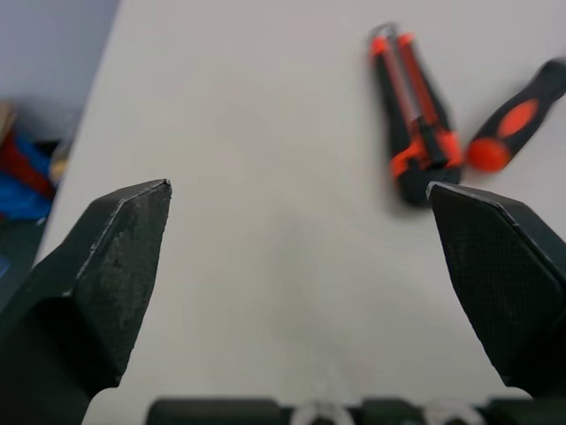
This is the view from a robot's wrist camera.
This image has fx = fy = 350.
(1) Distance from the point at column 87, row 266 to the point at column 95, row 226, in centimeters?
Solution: 1.0 cm
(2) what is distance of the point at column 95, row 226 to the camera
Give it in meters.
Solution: 0.064 m
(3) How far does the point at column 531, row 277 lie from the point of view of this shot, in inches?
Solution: 2.4 in
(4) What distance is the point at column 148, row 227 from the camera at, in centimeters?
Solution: 8.1 cm
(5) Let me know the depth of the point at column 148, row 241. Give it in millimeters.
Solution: 80 mm
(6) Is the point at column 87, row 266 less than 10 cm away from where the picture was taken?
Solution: yep
